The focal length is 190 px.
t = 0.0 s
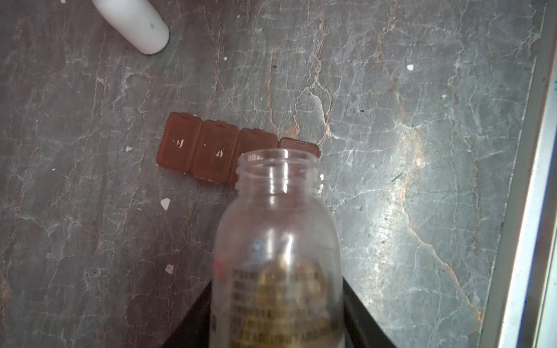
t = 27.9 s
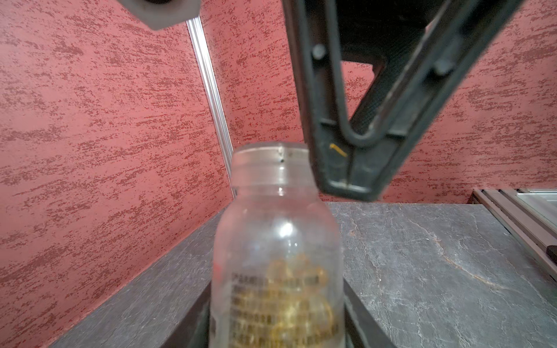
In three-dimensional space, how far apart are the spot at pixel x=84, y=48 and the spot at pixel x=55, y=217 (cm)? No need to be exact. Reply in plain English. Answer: They're about 32 centimetres apart.
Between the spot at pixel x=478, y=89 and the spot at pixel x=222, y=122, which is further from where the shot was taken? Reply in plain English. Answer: The spot at pixel x=222, y=122 is the more distant one.
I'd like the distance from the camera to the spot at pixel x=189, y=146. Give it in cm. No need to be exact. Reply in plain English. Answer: 63 centimetres.
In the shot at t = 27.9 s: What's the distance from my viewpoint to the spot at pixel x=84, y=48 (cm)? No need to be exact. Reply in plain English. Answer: Around 40 centimetres.
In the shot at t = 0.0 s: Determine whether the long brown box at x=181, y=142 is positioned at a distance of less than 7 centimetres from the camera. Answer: nope
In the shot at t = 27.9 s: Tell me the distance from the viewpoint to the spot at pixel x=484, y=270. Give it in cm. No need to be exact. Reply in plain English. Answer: It's roughly 29 centimetres from the lens.
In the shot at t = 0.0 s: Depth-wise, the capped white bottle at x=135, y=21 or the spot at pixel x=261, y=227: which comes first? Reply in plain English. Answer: That's the spot at pixel x=261, y=227.
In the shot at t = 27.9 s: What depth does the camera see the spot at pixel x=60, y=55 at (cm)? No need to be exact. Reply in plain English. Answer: Roughly 37 centimetres from the viewpoint.
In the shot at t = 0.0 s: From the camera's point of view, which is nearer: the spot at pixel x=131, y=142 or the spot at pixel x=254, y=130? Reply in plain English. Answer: Closer: the spot at pixel x=254, y=130
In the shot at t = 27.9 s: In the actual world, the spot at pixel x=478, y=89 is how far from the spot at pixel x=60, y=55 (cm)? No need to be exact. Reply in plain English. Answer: Roughly 86 centimetres.
